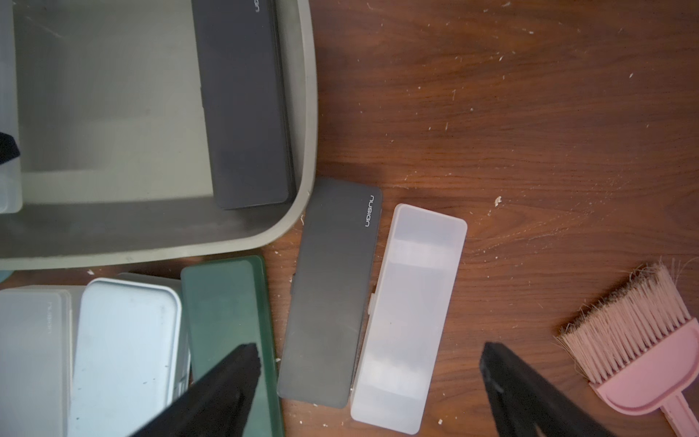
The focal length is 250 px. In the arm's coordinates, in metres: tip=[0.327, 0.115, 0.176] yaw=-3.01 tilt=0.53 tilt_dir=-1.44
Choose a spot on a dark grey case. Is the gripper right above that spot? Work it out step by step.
Dark grey case: at (333, 295)
Spot straight below the gripper: (358, 287)
Gap right in the image: about -0.024 m
Gap up in the image: about -0.007 m
Image right, in the arm's axes = (cos(yaw), sin(yaw)) = (cos(-3.01), sin(-3.01)) = (-0.991, -0.131)
Image up, in the arm's axes = (-sin(yaw), cos(yaw)) = (0.131, -0.991)
Move = gap right * image right + gap up * image up = -0.024 * (-0.991, -0.131) + (-0.007) * (0.131, -0.991) = (0.023, 0.010) m
Target = tip + move = (0.327, 0.115) + (0.023, 0.010) = (0.350, 0.125) m
Distance to move = sqrt(0.023^2 + 0.010^2) = 0.025 m
Lined up (within 0.02 m)? 0.025 >= 0.02, so no
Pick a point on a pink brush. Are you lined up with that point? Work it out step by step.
Pink brush: at (635, 341)
Spot straight below the gripper: (358, 287)
Gap right in the image: about 0.281 m
Gap up in the image: about -0.051 m
Image right, in the arm's axes = (cos(yaw), sin(yaw)) = (cos(-3.01), sin(-3.01)) = (-0.991, -0.131)
Image up, in the arm's axes = (-sin(yaw), cos(yaw)) = (0.131, -0.991)
Move = gap right * image right + gap up * image up = 0.281 * (-0.991, -0.131) + (-0.051) * (0.131, -0.991) = (-0.285, 0.014) m
Target = tip + move = (0.327, 0.115) + (-0.285, 0.014) = (0.042, 0.129) m
Distance to move = sqrt((-0.285)^2 + 0.014^2) = 0.285 m
Lined up (within 0.02 m)? 0.285 >= 0.02, so no
